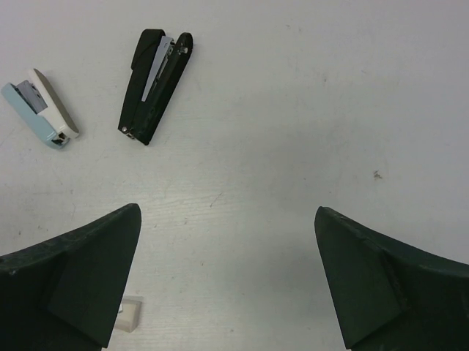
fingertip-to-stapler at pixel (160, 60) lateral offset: 3 in left
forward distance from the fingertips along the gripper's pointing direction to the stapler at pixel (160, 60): 10 in
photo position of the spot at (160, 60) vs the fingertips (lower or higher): higher
